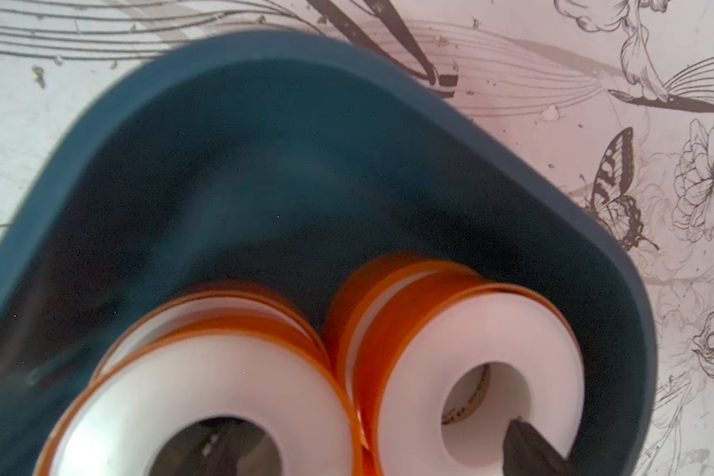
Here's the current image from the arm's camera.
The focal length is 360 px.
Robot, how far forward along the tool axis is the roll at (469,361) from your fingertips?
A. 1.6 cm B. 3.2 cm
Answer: A.
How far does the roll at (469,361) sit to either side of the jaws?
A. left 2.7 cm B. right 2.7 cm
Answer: B.
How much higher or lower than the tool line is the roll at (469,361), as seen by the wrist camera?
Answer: up 1.3 cm
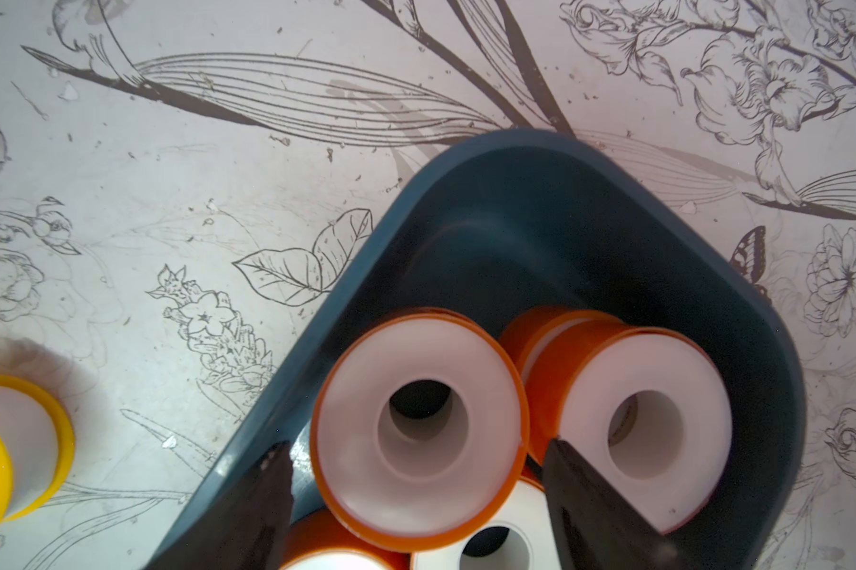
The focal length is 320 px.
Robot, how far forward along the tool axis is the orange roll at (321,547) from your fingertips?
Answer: 0.7 cm
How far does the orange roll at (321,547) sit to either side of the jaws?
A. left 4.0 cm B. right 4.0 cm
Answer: A.
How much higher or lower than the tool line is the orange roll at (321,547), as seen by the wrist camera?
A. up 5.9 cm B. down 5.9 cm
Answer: B.
